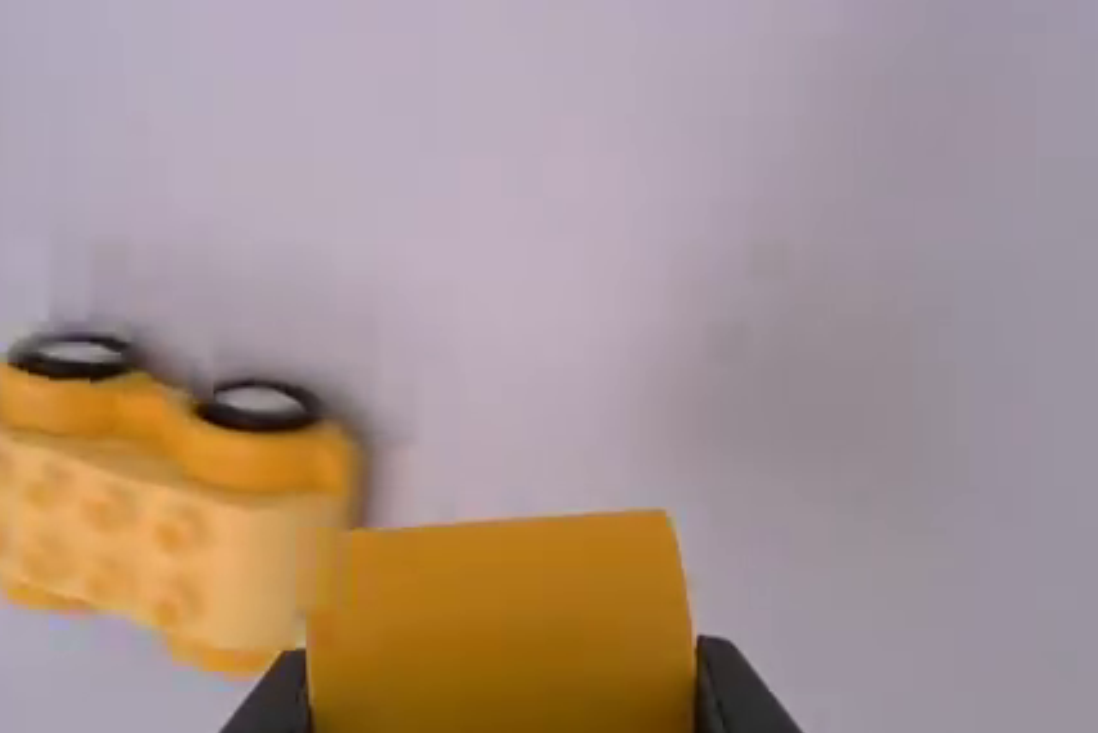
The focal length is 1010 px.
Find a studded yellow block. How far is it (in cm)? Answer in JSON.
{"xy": [168, 520], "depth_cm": 20.3}
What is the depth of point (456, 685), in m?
0.078
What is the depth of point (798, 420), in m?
0.200
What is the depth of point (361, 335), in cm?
22.6
